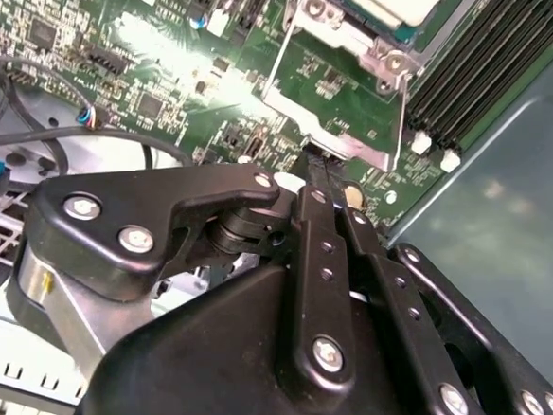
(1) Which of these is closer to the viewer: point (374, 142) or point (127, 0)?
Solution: point (127, 0)
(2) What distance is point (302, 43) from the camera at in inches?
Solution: 7.1
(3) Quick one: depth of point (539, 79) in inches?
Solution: 7.2
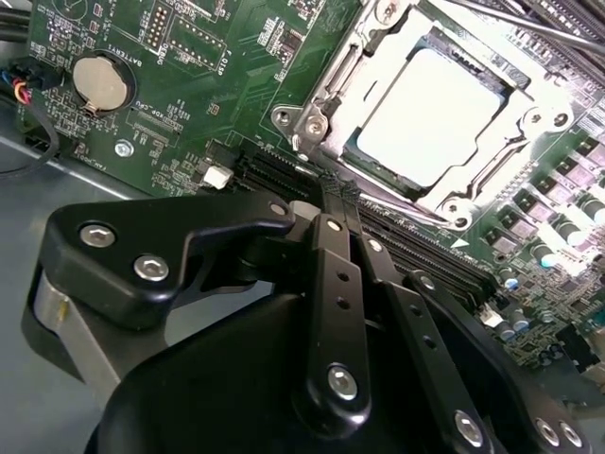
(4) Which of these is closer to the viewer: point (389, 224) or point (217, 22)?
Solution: point (217, 22)
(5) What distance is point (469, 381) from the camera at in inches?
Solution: 3.7
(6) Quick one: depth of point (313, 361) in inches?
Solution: 2.5
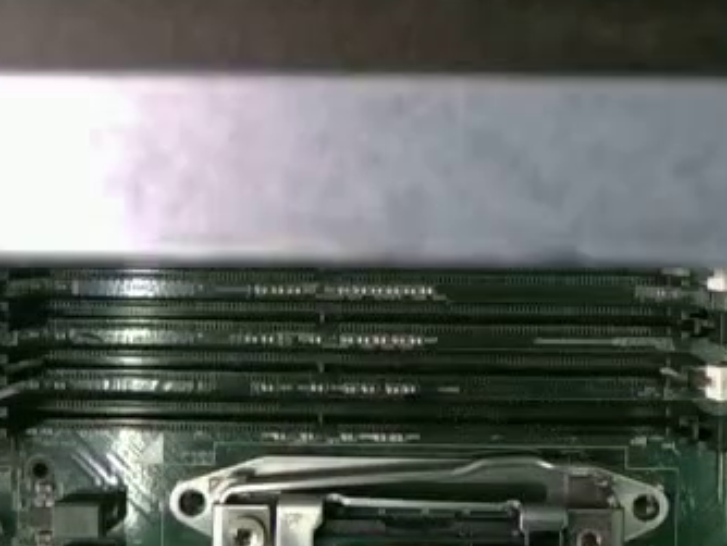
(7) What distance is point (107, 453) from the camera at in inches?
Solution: 7.4
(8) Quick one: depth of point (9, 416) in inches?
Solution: 7.2
